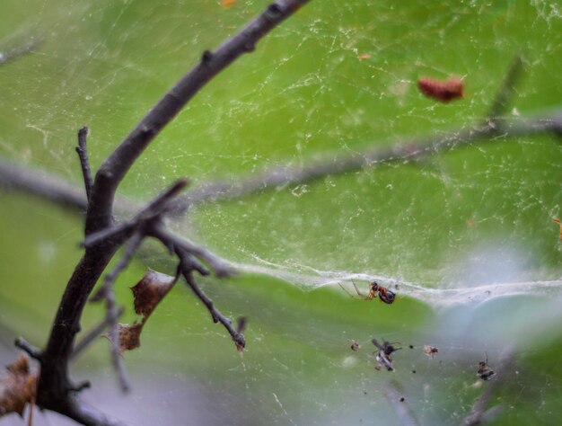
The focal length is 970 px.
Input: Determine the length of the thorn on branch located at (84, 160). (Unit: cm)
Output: Best guess, 1.1cm.
